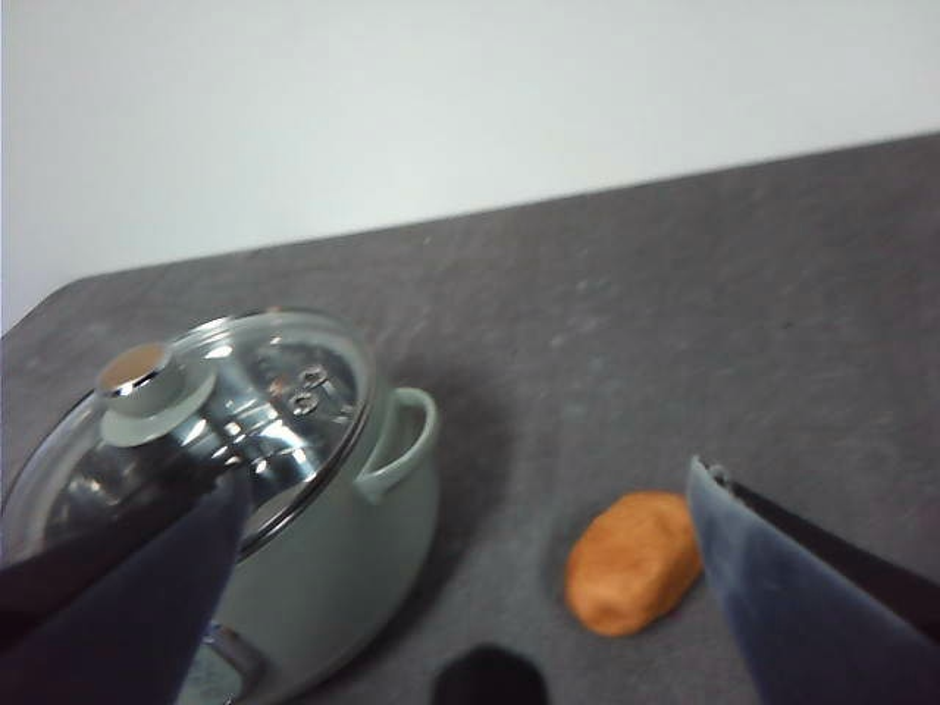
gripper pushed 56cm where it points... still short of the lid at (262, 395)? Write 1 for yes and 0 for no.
0

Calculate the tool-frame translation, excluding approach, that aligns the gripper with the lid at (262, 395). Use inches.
You'd move 6.2in to the left and 5.1in down.

